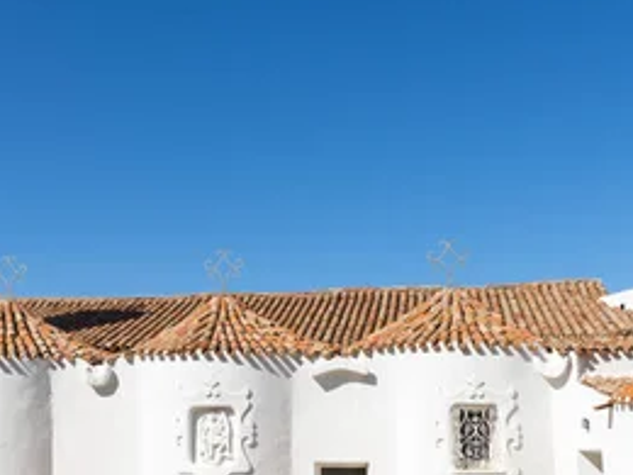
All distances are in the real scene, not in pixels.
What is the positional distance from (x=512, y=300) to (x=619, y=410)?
6.16 metres

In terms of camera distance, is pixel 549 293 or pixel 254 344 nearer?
pixel 254 344

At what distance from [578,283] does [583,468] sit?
6.19m

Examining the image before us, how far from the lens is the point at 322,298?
891 inches

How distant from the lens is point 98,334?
67.2 ft

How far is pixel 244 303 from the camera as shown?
22283 mm

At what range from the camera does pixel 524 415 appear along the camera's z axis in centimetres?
1724

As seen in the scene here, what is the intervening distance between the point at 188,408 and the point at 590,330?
724cm

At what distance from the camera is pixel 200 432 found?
1786cm

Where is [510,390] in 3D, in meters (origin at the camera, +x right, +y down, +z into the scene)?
(3.24, 2.61, 17.28)

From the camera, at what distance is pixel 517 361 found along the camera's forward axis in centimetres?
1745

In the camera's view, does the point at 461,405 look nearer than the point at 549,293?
Yes

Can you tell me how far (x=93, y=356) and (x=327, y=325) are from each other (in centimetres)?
478

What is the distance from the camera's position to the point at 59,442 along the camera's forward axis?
1841 cm

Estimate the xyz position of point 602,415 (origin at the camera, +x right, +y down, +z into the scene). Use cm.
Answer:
(438, 277, 1592)

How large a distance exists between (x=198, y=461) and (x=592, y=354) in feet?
23.0

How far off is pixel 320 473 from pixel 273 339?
2585 millimetres

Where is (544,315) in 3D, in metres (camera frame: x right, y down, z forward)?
(4.28, 1.51, 19.65)

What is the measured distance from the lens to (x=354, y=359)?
1821cm

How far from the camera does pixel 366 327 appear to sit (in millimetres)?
20035
